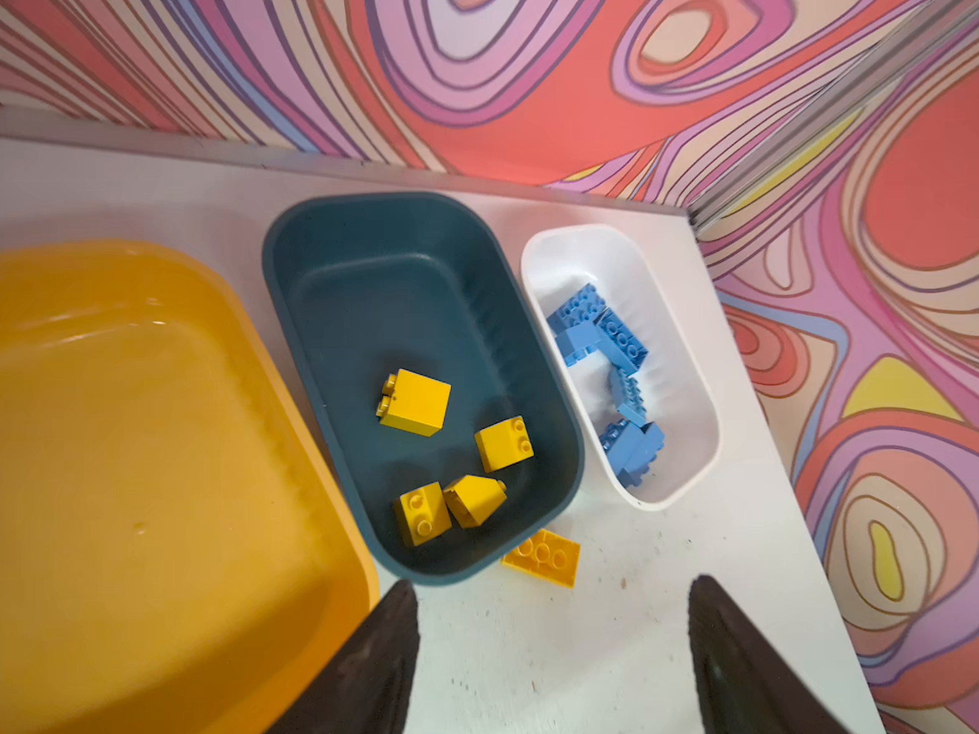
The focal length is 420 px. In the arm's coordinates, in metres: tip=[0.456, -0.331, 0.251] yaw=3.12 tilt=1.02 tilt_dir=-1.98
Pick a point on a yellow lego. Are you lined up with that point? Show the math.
Yellow lego: at (546, 556)
Going straight down, the gripper lands at: (355, 593)
Gap right in the picture: about 0.132 m
Gap up in the picture: about 0.022 m
Picture right, in the arm's axes = (cos(yaw), sin(yaw)) = (cos(3.12), sin(3.12)) = (-1.000, 0.022)
Picture up, in the arm's axes = (-sin(yaw), cos(yaw)) = (-0.022, -1.000)
Move = gap right * picture right + gap up * picture up = 0.132 * (-1.000, 0.022) + 0.022 * (-0.022, -1.000) = (-0.132, -0.019) m
New position = tip + move = (0.456, -0.331) + (-0.132, -0.019) = (0.324, -0.350) m
Length of the move = sqrt((-0.132)^2 + (-0.019)^2) = 0.133 m
Lined up (within 0.02 m)? 0.133 >= 0.02, so no
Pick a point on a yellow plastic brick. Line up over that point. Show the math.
Yellow plastic brick: at (425, 522)
Going straight down, the gripper lands at: (355, 593)
Gap right in the picture: about 0.029 m
Gap up in the picture: about 0.039 m
Picture right, in the arm's axes = (cos(yaw), sin(yaw)) = (cos(3.12), sin(3.12)) = (-1.000, 0.022)
Picture up, in the arm's axes = (-sin(yaw), cos(yaw)) = (-0.022, -1.000)
Move = gap right * picture right + gap up * picture up = 0.029 * (-1.000, 0.022) + 0.039 * (-0.022, -1.000) = (-0.030, -0.038) m
New position = tip + move = (0.456, -0.331) + (-0.030, -0.038) = (0.426, -0.369) m
Length of the move = sqrt((-0.030)^2 + (-0.038)^2) = 0.048 m
Lined up to begin with (within 0.02 m)? 0.048 >= 0.02, so no
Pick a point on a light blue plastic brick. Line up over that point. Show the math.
Light blue plastic brick: at (625, 392)
Going straight down, the gripper lands at: (355, 593)
Gap right in the picture: about 0.209 m
Gap up in the picture: about 0.160 m
Picture right, in the arm's axes = (cos(yaw), sin(yaw)) = (cos(3.12), sin(3.12)) = (-1.000, 0.022)
Picture up, in the arm's axes = (-sin(yaw), cos(yaw)) = (-0.022, -1.000)
Move = gap right * picture right + gap up * picture up = 0.209 * (-1.000, 0.022) + 0.160 * (-0.022, -1.000) = (-0.213, -0.155) m
New position = tip + move = (0.456, -0.331) + (-0.213, -0.155) = (0.243, -0.486) m
Length of the move = sqrt((-0.213)^2 + (-0.155)^2) = 0.263 m
Lined up to begin with (within 0.02 m)? 0.263 >= 0.02, so no
